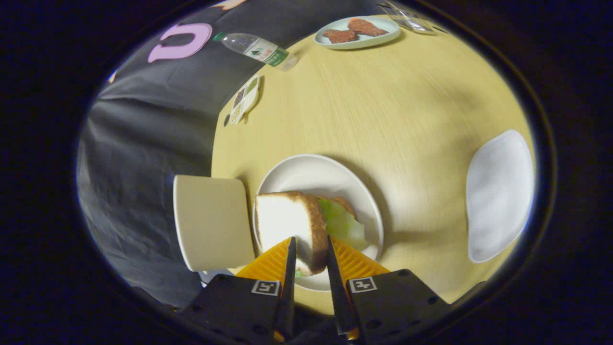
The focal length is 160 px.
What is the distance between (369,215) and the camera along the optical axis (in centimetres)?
15.0

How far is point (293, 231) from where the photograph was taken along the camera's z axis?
139 mm

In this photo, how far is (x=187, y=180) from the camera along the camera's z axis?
22.8 cm

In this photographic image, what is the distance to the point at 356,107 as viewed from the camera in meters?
0.18

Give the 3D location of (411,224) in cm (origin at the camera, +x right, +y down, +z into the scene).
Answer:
(10.4, 5.3, 13.1)

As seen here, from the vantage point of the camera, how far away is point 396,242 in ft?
0.45

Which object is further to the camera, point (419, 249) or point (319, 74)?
point (319, 74)

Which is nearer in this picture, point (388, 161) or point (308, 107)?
point (388, 161)

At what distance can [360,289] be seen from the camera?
0.185 feet

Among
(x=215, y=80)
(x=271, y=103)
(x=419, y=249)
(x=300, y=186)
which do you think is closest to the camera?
(x=419, y=249)

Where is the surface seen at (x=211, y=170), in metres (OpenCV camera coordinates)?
(-0.369, -0.036, 0.512)

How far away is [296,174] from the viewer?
21.9cm

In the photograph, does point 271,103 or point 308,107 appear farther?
point 271,103

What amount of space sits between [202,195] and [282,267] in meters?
0.24

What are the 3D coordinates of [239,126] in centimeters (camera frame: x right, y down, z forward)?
(-19.5, -16.6, 38.6)

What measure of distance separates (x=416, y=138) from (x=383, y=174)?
0.06 metres

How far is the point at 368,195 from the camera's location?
14.3 centimetres

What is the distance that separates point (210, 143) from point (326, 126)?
79.1 cm

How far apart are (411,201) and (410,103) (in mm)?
130

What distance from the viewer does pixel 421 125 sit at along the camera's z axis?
0.13m

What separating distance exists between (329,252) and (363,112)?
0.18 meters

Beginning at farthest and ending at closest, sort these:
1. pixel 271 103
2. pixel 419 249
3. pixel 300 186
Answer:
pixel 271 103, pixel 300 186, pixel 419 249

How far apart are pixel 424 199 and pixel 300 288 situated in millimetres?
247
